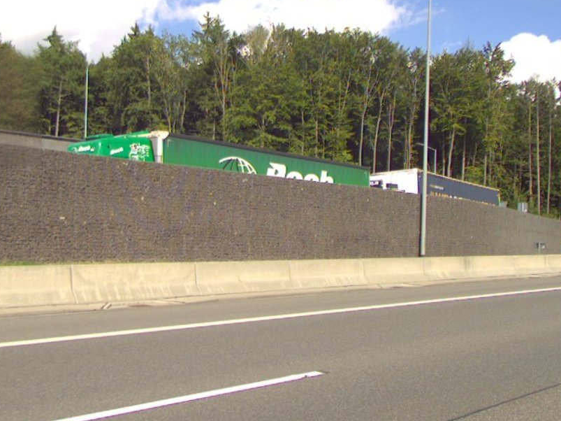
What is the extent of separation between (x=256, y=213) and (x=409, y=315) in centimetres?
1079

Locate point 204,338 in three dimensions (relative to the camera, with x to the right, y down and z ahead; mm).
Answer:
(-1108, 1779, 9949)

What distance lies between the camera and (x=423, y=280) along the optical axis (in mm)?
23434

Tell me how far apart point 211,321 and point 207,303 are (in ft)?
10.4

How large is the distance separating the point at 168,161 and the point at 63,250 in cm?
799

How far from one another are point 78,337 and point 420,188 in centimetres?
3011

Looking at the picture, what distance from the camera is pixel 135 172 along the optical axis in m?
19.8

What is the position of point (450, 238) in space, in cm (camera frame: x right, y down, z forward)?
(769, 127, 3373)

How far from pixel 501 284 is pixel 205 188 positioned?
988cm

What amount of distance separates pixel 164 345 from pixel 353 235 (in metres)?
19.3

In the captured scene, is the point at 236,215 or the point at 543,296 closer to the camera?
the point at 543,296

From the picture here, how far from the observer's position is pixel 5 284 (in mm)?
12735

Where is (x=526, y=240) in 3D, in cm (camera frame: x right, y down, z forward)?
(1423, 178, 4361)

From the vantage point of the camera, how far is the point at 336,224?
89.0ft

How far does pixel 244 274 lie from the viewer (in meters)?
17.8

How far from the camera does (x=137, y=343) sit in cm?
908

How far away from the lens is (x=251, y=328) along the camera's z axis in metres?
11.0

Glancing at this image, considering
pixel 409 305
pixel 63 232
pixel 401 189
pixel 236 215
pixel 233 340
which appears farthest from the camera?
pixel 401 189

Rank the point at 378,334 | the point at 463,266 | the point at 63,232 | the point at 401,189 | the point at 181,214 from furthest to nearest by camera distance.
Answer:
the point at 401,189 → the point at 463,266 → the point at 181,214 → the point at 63,232 → the point at 378,334

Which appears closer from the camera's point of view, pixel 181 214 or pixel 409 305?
pixel 409 305

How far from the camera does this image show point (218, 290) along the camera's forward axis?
1685cm

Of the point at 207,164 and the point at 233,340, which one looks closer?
the point at 233,340

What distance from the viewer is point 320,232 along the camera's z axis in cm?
2635
